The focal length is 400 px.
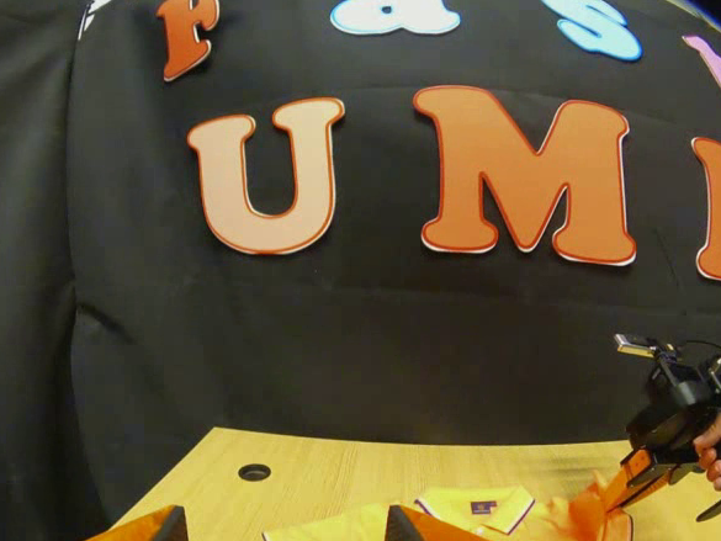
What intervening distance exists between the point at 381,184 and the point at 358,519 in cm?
59.5

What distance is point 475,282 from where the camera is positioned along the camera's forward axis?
0.662 m

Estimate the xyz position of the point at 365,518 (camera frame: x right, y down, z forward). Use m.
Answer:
(0.023, 0.377, 0.440)

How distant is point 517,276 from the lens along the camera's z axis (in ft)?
2.129

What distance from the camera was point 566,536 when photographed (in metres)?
0.367

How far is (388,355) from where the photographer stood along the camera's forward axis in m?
0.701

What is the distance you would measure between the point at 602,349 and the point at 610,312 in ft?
0.255

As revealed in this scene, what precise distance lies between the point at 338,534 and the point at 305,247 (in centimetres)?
53.1

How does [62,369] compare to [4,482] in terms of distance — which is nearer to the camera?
[4,482]

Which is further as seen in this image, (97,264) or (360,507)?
(97,264)

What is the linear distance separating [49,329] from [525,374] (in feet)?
3.063

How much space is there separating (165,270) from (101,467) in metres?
0.542

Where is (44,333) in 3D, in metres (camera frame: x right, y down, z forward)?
(-0.616, 0.113, 0.587)

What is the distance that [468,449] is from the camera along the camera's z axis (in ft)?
2.168

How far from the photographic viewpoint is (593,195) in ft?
1.953

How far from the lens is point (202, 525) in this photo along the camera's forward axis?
1.280ft

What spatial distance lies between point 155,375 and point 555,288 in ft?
2.629

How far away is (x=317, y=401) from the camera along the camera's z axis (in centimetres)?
73.3

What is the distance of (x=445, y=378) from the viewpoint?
690 mm

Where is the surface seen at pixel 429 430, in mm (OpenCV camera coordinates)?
(147, 344, 704)

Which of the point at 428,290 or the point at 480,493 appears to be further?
the point at 428,290
